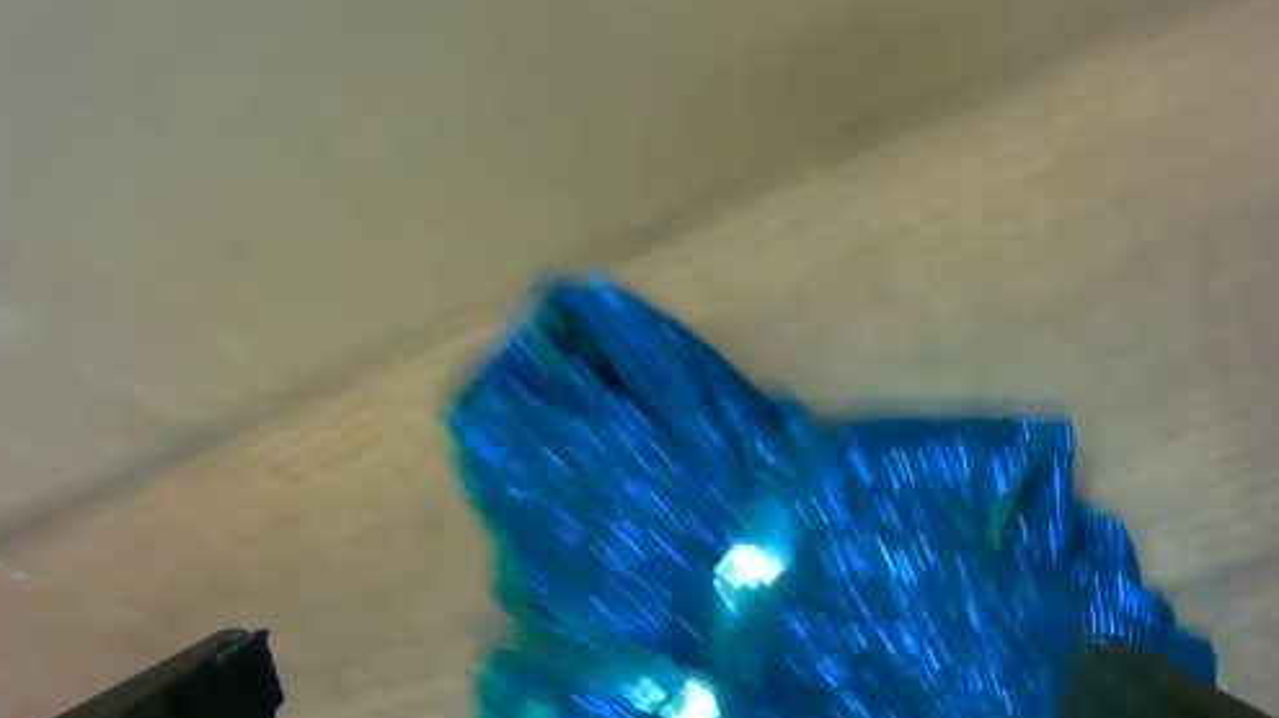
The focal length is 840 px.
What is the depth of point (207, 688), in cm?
8.2
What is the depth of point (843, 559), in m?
0.178
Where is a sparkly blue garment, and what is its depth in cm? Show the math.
Position in the image: (807, 592)
Opposite edges: (498, 559), (1139, 575)
Size in the image = sqrt((1139 - 498)^2 + (575 - 559)^2) = 641 px
Actual size: about 14.6 cm
Depth = focal length * actual size / size in the image = 840 * 14.6 / 641 = 19.1 cm
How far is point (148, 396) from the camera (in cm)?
34.5
